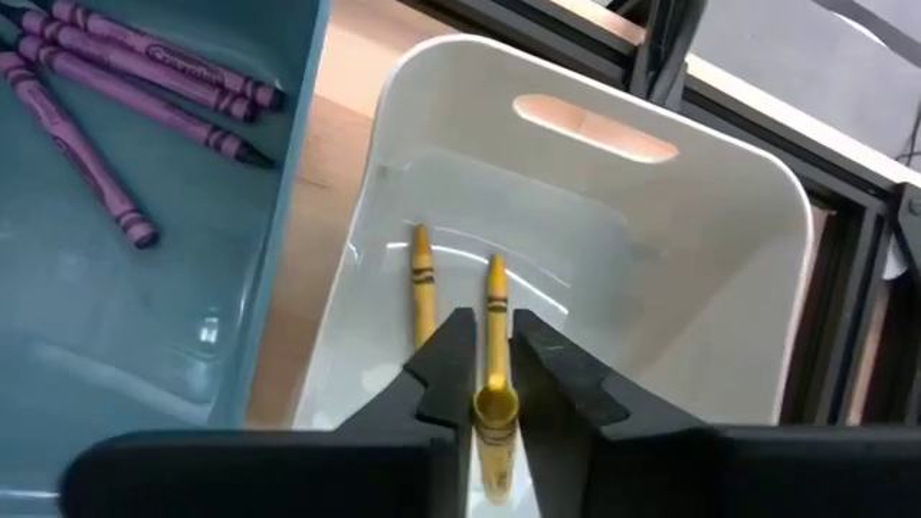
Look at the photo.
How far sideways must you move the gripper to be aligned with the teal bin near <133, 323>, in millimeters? Probably 129 mm left.
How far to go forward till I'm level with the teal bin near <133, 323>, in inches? That'd be 2.1 in.
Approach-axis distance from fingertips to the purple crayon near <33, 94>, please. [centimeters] 7.4 cm forward.
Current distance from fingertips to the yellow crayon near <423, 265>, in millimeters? 85 mm from the fingertips.
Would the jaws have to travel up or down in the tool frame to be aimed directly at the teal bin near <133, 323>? Go down.
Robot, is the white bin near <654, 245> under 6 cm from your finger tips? No.
